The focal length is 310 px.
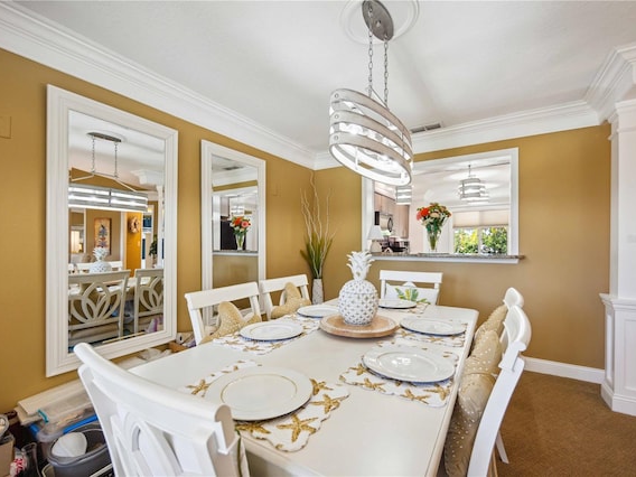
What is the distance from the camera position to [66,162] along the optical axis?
5.37 ft

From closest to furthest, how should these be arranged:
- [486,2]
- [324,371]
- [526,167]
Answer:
1. [324,371]
2. [486,2]
3. [526,167]

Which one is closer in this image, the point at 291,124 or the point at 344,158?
the point at 344,158

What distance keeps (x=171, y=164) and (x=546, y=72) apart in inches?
106

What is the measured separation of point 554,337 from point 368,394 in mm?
2641

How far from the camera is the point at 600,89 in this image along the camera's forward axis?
2264 mm

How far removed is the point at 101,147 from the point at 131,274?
0.83 m

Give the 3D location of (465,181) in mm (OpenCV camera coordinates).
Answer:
(2251, -868, 4765)

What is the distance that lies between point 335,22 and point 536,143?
2223 millimetres

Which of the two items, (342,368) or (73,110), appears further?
(73,110)

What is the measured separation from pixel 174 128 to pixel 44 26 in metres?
0.84

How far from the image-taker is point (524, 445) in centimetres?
180

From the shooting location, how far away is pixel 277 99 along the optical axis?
7.95 ft

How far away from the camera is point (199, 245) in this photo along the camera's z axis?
2.44 metres

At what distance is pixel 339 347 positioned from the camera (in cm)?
131

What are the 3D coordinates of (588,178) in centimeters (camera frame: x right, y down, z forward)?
(224, -50, 260)

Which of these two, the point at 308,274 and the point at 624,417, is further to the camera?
the point at 308,274

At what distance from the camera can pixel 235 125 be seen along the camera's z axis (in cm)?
275

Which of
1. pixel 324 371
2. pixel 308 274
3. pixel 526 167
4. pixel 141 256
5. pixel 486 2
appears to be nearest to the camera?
pixel 324 371

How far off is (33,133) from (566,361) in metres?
4.09

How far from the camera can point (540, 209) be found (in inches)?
109

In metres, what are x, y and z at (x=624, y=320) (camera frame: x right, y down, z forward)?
(2.08, 0.56, 2.14)

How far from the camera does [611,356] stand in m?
2.25
